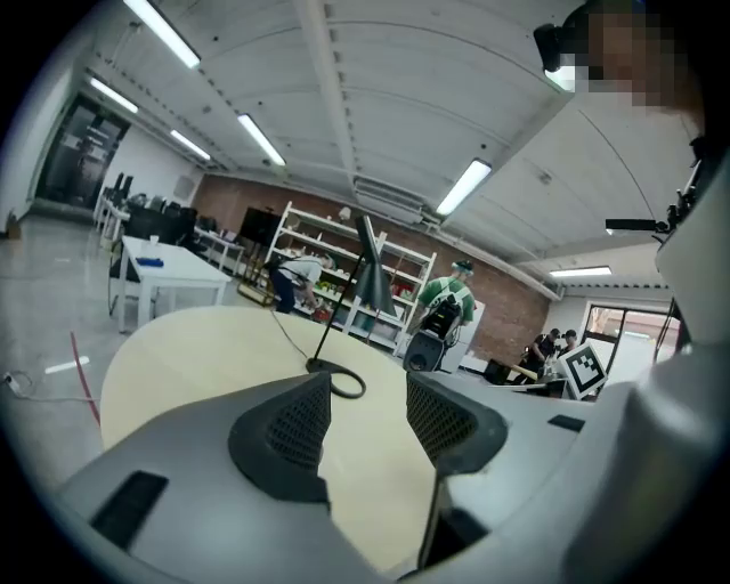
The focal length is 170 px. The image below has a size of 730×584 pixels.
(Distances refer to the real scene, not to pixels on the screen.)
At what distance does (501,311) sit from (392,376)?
4055 mm

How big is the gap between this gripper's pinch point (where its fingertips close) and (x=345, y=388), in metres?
0.452

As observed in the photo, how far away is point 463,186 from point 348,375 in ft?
6.897

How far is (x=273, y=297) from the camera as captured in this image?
2.981 m

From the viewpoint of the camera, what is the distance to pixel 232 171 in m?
3.454

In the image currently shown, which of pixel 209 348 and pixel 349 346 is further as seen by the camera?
pixel 349 346

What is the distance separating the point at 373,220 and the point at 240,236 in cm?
316.1

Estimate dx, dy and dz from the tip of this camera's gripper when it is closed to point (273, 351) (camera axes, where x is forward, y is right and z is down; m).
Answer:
(0.413, -0.323, 0.149)

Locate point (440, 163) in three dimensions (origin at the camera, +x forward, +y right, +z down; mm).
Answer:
(1799, 953, -1652)

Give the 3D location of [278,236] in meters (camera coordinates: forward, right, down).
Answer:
(3.083, -1.723, -1.097)

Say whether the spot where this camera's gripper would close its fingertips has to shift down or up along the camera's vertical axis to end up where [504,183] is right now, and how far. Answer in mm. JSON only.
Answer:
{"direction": "up", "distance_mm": 1384}

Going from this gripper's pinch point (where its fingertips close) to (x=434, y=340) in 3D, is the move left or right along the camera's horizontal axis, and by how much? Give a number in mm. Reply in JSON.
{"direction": "right", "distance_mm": 567}

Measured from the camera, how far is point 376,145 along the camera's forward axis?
1.901 m

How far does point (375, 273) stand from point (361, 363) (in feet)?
1.396

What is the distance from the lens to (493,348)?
3426 millimetres

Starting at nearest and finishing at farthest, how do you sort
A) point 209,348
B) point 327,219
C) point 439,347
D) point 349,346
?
1. point 209,348
2. point 349,346
3. point 439,347
4. point 327,219

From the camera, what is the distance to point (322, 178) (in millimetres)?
3286

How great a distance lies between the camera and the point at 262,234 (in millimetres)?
3216

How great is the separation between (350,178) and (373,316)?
2501 millimetres

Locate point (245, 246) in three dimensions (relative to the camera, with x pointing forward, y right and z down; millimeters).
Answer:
(3480, -2828, -1065)

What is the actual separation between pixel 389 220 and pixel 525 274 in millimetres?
3153

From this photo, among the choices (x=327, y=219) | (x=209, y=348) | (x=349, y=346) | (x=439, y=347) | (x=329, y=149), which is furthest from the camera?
(x=327, y=219)

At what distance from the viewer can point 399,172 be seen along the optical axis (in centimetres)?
232.3

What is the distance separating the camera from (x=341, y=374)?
21.73 inches

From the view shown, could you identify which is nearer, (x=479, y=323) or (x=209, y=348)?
(x=209, y=348)

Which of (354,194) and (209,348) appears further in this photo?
(354,194)

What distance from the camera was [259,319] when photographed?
0.697 m
